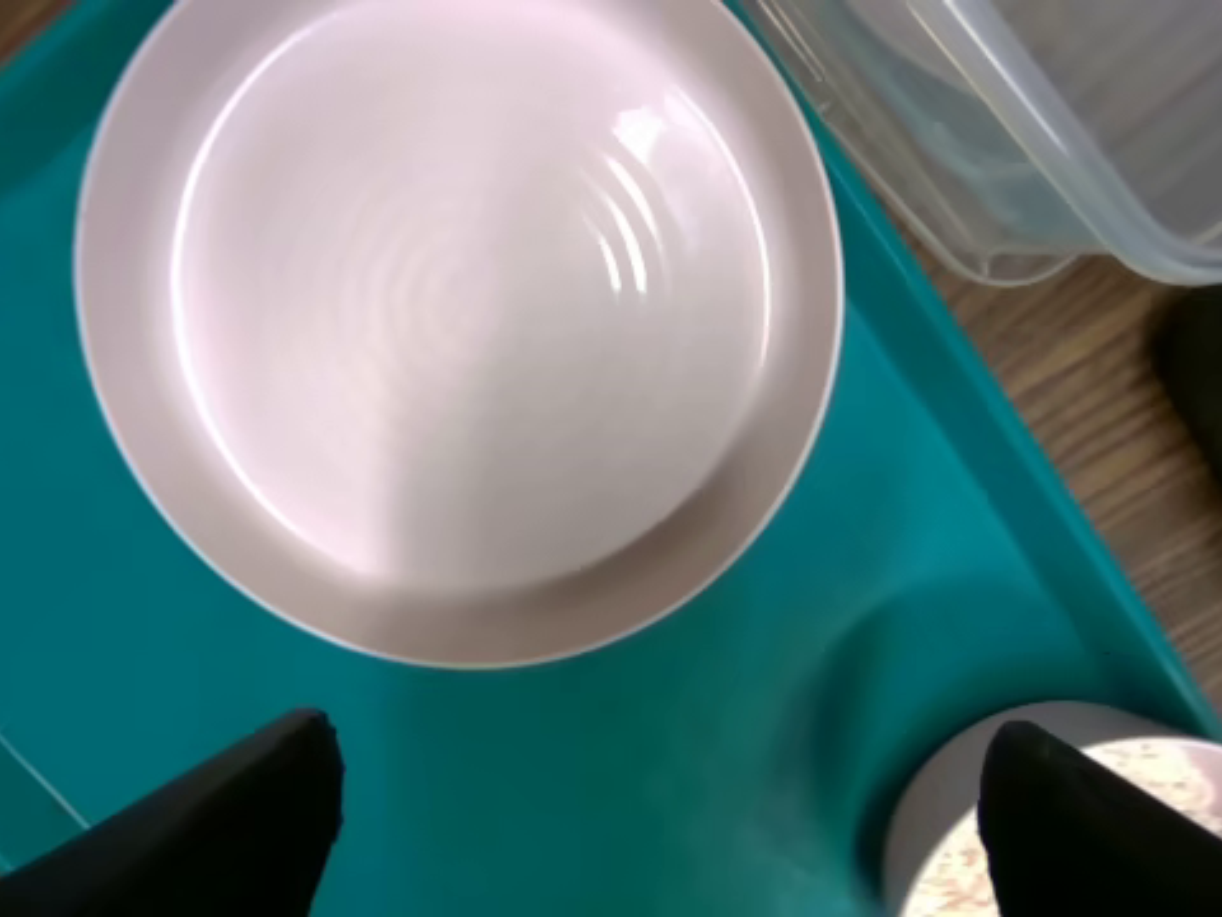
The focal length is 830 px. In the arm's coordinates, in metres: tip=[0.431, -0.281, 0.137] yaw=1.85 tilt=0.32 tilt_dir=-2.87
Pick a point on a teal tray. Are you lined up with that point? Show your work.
Teal tray: at (1, 533)
Spot straight below the gripper: (658, 517)
Error right in the image ≈ -0.191 m
Error up in the image ≈ -0.010 m
Image right, in the arm's axes = (cos(yaw), sin(yaw)) = (cos(1.85), sin(1.85)) = (-0.276, 0.961)
Image up, in the arm's axes = (-sin(yaw), cos(yaw)) = (-0.961, -0.276)
Move = error right × image right + error up × image up = -0.191 × (-0.276, 0.961) + (-0.010) × (-0.961, -0.276) = (0.062, -0.181) m
New position = tip + move = (0.431, -0.281) + (0.062, -0.181) = (0.493, -0.462) m
Length of the move = √(0.062² + (-0.181)²) = 0.191 m
Lined up (within 0.02 m)? 0.191 ≥ 0.02, so no
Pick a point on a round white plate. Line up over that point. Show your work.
Round white plate: at (459, 332)
Spot straight below the gripper: (658, 517)
Error right in the image ≈ -0.051 m
Error up in the image ≈ 0.049 m
Image right, in the arm's axes = (cos(yaw), sin(yaw)) = (cos(1.85), sin(1.85)) = (-0.276, 0.961)
Image up, in the arm's axes = (-sin(yaw), cos(yaw)) = (-0.961, -0.276)
Move = error right × image right + error up × image up = -0.051 × (-0.276, 0.961) + 0.049 × (-0.961, -0.276) = (-0.033, -0.063) m
New position = tip + move = (0.431, -0.281) + (-0.033, -0.063) = (0.398, -0.344) m
Length of the move = √((-0.033)² + (-0.063)²) = 0.071 m
Lined up before the move (within 0.02 m)? 0.071 ≥ 0.02, so no
